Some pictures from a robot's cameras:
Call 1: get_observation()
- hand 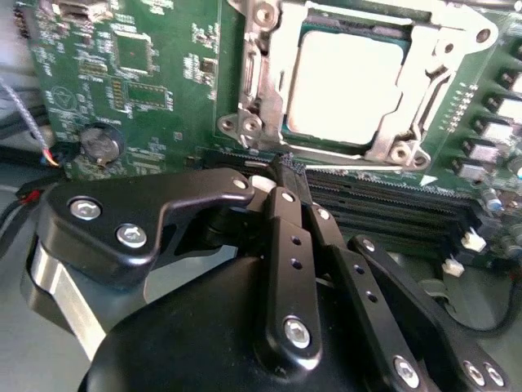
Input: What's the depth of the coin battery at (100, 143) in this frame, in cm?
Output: 17.1 centimeters.
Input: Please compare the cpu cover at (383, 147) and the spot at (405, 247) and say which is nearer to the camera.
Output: The cpu cover at (383, 147).
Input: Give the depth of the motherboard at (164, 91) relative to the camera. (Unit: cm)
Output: 15.5 centimeters.
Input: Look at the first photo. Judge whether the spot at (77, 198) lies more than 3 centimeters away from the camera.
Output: Yes.
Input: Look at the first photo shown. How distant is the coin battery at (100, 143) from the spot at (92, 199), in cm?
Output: 10.8 centimeters.
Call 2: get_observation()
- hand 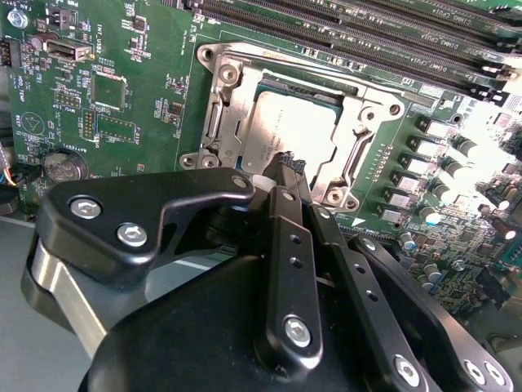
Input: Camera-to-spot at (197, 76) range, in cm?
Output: 15.8 centimeters.
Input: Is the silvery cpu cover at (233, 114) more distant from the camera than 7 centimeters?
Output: Yes.
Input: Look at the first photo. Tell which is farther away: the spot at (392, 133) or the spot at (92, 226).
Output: The spot at (392, 133).
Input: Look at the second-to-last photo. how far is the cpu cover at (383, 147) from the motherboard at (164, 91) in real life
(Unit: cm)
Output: 10.7 centimeters.
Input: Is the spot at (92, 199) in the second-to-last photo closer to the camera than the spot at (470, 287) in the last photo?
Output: Yes.
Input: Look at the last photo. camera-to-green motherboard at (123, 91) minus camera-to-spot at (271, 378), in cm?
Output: 10.3 centimeters.
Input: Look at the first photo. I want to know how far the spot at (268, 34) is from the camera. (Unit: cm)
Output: 12.8 centimeters.
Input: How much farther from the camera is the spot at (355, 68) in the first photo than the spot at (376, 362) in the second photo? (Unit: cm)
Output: 6.3 centimeters.
